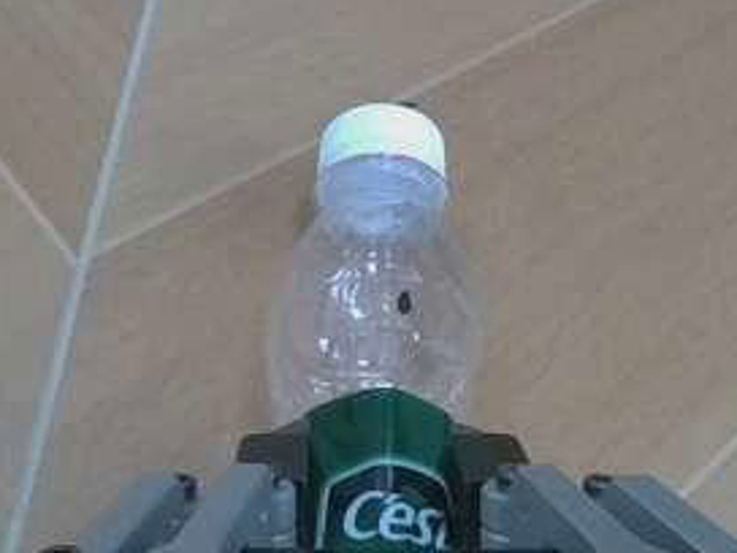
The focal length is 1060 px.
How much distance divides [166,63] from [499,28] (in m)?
0.120

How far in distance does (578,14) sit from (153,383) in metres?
0.215

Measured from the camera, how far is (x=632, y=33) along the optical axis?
383 mm

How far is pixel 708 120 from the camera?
36.8 centimetres

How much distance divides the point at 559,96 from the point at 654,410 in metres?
0.114

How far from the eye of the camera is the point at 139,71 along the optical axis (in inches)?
12.10

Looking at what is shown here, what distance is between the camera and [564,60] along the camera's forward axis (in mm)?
365

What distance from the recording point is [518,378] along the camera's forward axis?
288mm

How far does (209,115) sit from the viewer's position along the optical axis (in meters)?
0.306

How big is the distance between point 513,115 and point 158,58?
0.114m

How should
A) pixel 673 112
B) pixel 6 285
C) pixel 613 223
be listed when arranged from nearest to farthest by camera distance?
pixel 6 285
pixel 613 223
pixel 673 112

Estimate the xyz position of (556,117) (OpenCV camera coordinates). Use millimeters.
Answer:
(61, -52, 348)

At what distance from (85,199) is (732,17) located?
26.2cm

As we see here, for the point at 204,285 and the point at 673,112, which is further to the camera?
the point at 673,112

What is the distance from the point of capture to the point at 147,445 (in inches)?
9.69

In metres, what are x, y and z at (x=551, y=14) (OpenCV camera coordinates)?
(0.065, -0.094, 0.377)

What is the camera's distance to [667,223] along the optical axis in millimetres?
335

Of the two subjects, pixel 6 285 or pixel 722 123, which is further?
pixel 722 123

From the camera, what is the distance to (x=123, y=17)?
1.041ft

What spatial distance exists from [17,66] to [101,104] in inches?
1.04

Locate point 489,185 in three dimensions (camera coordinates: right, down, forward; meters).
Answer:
(0.036, -0.028, 0.322)

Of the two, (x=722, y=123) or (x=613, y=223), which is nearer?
(x=613, y=223)

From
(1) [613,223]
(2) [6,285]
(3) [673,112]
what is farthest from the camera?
(3) [673,112]
